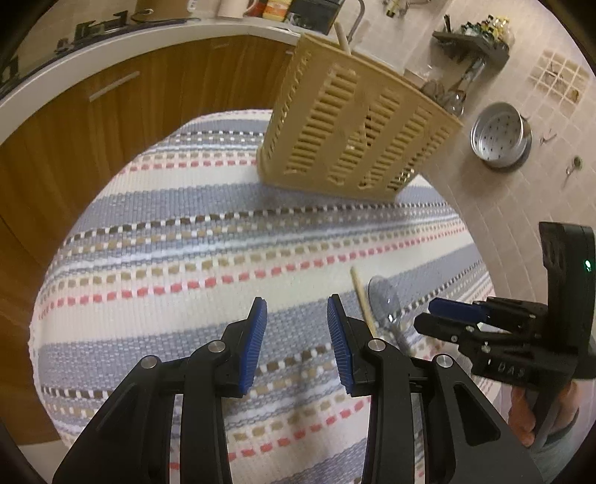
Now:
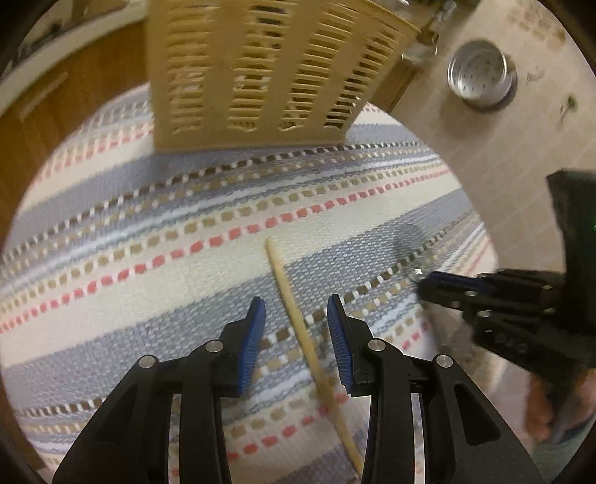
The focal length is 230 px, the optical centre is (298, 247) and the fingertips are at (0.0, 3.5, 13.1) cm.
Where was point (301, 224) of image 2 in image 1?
[371, 260]
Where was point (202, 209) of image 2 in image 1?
[307, 238]
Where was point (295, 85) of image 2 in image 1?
[379, 158]
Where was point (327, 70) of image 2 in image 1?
[401, 151]
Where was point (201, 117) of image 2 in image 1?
[309, 167]
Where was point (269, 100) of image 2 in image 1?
[359, 165]
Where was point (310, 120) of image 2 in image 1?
[378, 183]
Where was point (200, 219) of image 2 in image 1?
[306, 245]
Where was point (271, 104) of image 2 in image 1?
[360, 169]
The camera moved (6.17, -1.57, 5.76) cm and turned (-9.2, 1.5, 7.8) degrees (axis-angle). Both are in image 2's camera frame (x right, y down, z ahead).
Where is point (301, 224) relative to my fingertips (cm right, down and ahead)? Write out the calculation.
Match in image 1: (371, 260)
Lens distortion: small
With the camera's turn undone = (371, 260) rotated by (9.2, -1.5, -7.8) degrees = (364, 213)
Parallax in x = 364 − 301 = 63 px
Pixels from centre = 364 − 298 = 66 px
Depth = (focal length × move right − pixels from centre × move ahead) / parallax = (230 × 6.17 − 66 × 5.76) / 63 = (1419.1 − 380.16) / 63 = 1038.94 / 63 = 16.5 cm
Right of the camera = (x − centre x) × depth / focal length = (301 − 298) × 16.5 / 230 = 0.2 cm
Down from the camera = (y − centre y) × depth / focal length = (224 − 247) × 16.5 / 230 = -1.6 cm
From the fingertips = (right, down, depth) − fingertips = (0.2, -1.6, 16.5) − (0.0, 3.5, 13.1) = (0.2, -5.1, 3.4) cm
Between the fingers? no
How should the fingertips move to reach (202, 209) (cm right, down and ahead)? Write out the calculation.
Match in image 1: (307, 238)
Lens distortion: too large to triangulate
Estimated depth ≈ 14.0 cm
Right of the camera ≈ -6.3 cm
Down from the camera ≈ -2.5 cm
From the fingertips = (right, down, depth) − fingertips = (-6.3, -2.5, 14.0) − (0.0, 3.5, 13.1) = (-6.3, -6.0, 0.9) cm
Between the fingers? no
